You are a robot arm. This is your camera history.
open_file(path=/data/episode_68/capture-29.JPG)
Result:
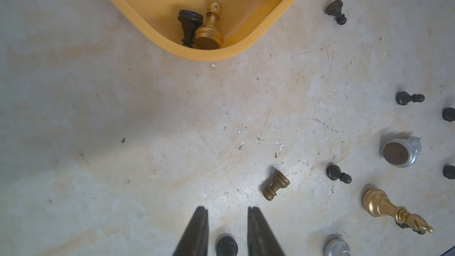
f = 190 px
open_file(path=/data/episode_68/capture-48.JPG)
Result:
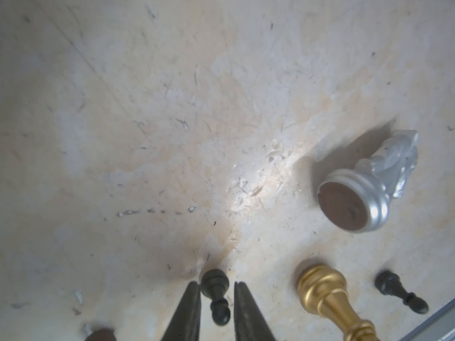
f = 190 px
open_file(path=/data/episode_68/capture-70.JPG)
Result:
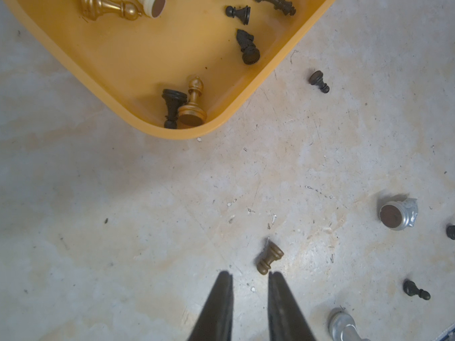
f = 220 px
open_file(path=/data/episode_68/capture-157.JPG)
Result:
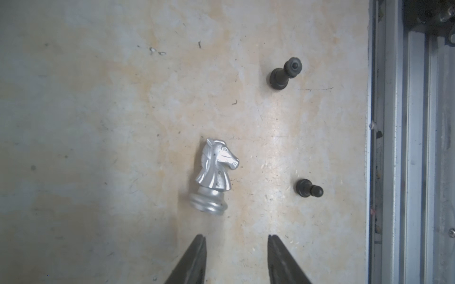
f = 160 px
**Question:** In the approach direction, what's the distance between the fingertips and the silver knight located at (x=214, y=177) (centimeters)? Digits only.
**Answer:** 3.0

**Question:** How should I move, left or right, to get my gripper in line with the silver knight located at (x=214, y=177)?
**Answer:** left

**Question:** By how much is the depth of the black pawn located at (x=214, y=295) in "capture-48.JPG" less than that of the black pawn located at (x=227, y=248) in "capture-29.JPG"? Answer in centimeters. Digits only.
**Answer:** 8.4

